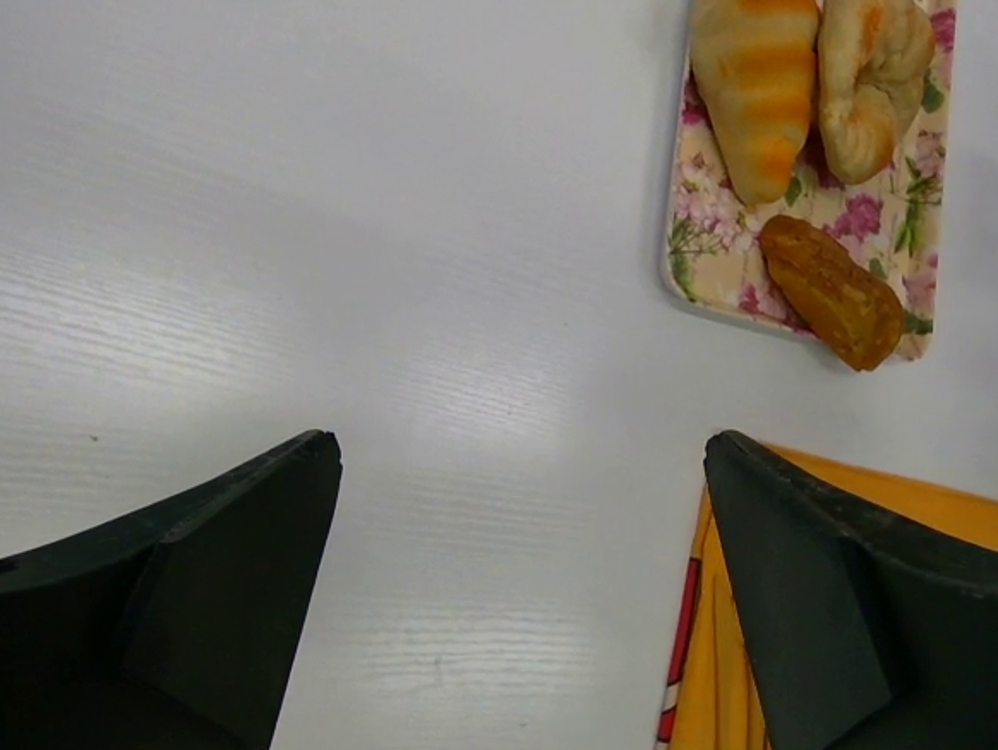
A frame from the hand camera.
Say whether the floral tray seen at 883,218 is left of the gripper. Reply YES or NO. NO
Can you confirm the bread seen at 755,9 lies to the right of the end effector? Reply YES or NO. YES
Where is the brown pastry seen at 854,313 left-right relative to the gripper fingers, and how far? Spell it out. Eighteen centimetres right
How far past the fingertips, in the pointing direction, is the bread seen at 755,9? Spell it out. Twenty-six centimetres
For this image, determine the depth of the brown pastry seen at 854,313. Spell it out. Thirty-seven centimetres
